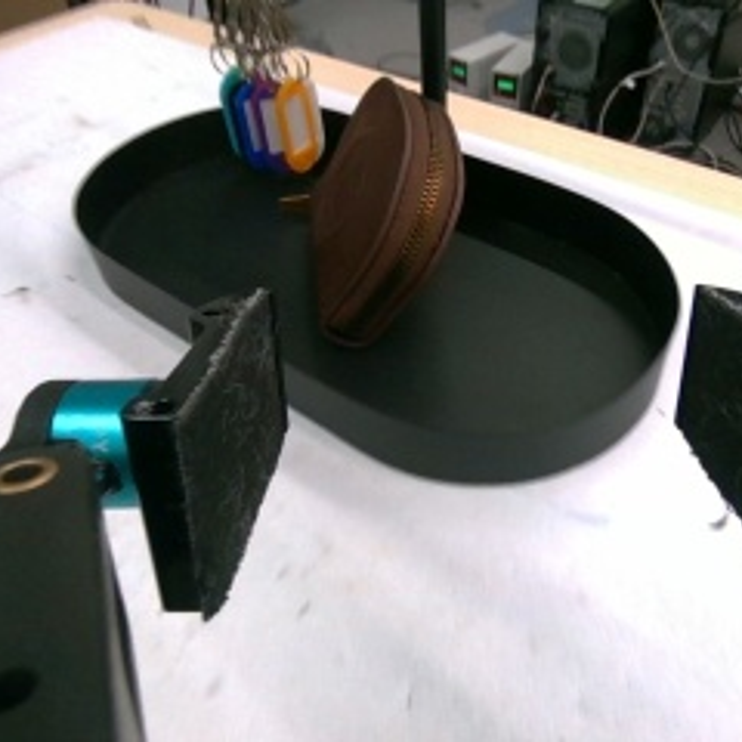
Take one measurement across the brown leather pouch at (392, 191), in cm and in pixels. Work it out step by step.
Physical span ≈ 9.9 cm
Endpoints: (324, 329), (437, 102)
Span in pixels = sqrt((437 - 324)^2 + (329 - 102)^2) = 254 px
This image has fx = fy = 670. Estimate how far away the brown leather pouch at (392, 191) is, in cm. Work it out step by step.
Distance = focal length * physical span / span in pixels = 670 * 9.9 / 254 = 26.1 cm
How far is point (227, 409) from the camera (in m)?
0.086
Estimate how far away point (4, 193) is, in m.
0.382
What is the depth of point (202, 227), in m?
0.349
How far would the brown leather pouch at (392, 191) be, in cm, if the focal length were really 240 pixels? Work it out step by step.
Distance = focal length * physical span / span in pixels = 240 * 9.9 / 254 = 9.4 cm
